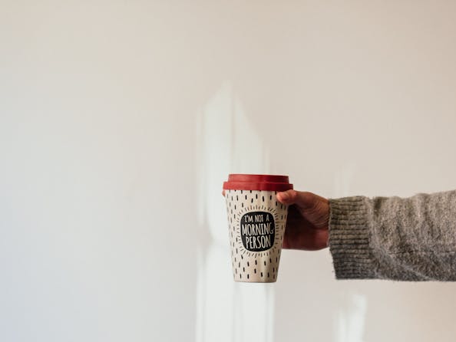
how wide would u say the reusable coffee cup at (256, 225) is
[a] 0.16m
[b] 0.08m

b

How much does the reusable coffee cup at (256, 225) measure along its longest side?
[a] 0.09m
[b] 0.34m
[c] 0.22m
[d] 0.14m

d

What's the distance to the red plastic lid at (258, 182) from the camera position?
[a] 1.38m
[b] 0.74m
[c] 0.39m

a

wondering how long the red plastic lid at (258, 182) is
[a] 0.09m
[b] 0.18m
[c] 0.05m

a

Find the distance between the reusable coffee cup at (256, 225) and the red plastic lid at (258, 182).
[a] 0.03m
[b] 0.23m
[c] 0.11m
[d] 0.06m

d

